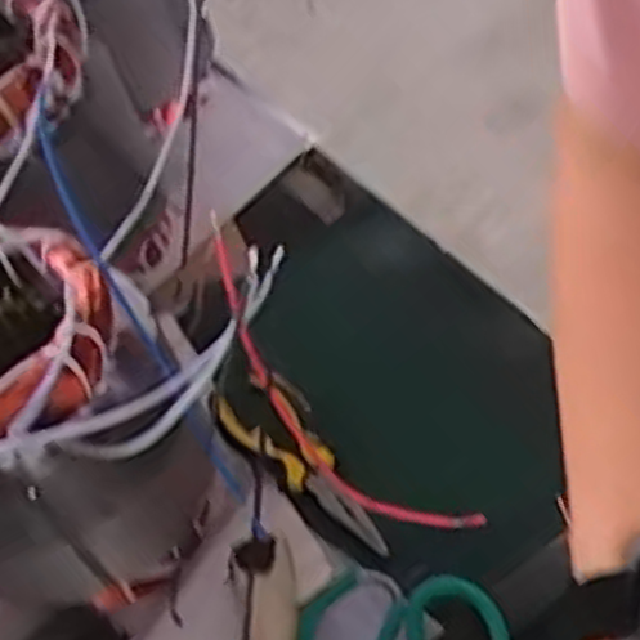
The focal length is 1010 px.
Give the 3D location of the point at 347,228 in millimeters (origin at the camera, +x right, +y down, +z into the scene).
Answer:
(21, -63, 729)

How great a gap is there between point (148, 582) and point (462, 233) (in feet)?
4.351

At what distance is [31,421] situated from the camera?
451 mm

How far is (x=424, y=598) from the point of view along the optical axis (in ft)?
1.703

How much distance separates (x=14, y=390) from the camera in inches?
17.85

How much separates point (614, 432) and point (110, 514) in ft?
0.966

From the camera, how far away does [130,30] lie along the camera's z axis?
0.759m

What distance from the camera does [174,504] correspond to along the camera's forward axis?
0.538 meters

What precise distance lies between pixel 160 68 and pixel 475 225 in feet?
3.510

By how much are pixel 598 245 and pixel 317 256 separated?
0.383 m

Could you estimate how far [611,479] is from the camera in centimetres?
29.4

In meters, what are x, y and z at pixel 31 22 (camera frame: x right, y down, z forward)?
(-0.168, -0.173, 0.642)

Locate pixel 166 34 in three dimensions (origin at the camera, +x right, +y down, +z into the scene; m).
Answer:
(-0.113, -0.214, 0.813)

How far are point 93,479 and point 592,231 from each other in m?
0.291

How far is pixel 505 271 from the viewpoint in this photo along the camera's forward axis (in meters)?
1.849

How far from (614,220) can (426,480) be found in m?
0.347

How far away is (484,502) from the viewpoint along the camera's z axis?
0.613 m

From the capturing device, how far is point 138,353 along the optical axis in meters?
0.502
